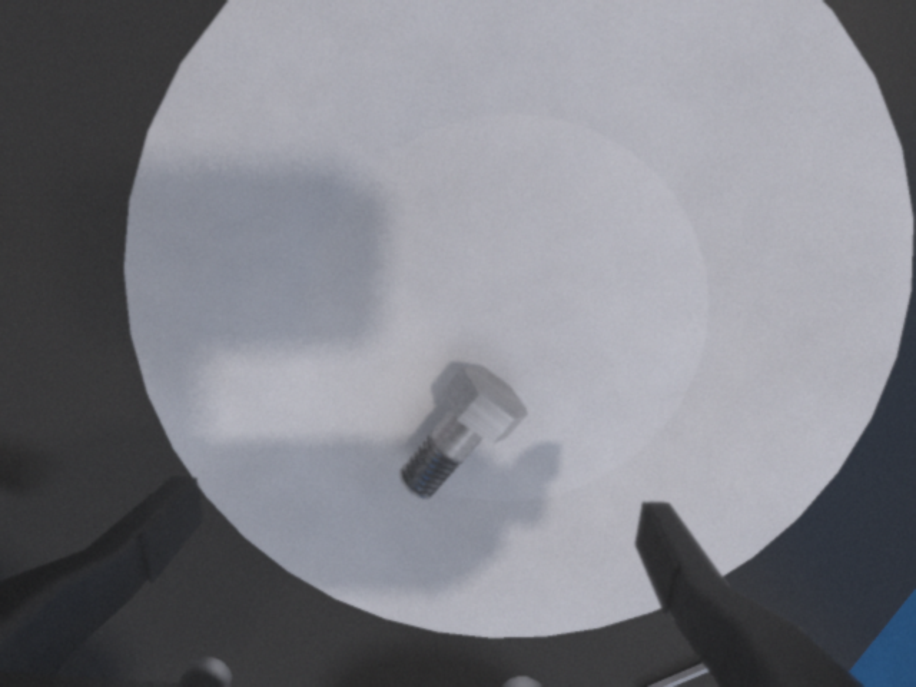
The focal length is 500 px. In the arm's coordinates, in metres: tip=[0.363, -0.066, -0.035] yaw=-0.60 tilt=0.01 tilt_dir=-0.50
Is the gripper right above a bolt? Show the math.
Bolt: pixel (454, 438)
Where the gripper would land: (432, 420)
Offset right in the image ≈ 0.006 m
Offset up in the image ≈ 0.003 m
Image right, in the arm's axes = (cos(yaw), sin(yaw)) = (cos(-0.60), sin(-0.60)) = (0.825, -0.565)
Image up, in the arm's axes = (-sin(yaw), cos(yaw)) = (0.565, 0.825)
Move = offset right * image right + offset up * image up = 0.006 * (0.825, -0.565) + 0.003 * (0.565, 0.825) = (0.007, -0.001) m
Goal = tip + move = (0.363, -0.066) + (0.007, -0.001) = (0.370, -0.067) m
Distance to move = sqrt(0.007^2 + (-0.001)^2) = 0.007 m
Lined up (within 0.02 m)? 0.007 < 0.02, so yes
